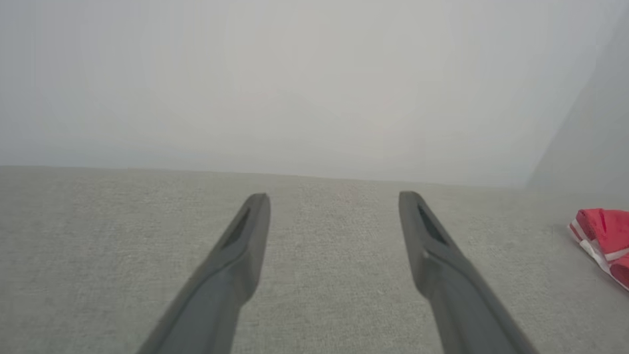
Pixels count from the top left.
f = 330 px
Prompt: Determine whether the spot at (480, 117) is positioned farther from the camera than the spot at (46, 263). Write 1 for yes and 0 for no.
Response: 1

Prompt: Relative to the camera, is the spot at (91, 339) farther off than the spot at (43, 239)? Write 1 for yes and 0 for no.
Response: 0

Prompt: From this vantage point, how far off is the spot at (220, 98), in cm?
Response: 48.3

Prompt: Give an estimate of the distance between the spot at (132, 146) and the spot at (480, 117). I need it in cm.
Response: 59.4

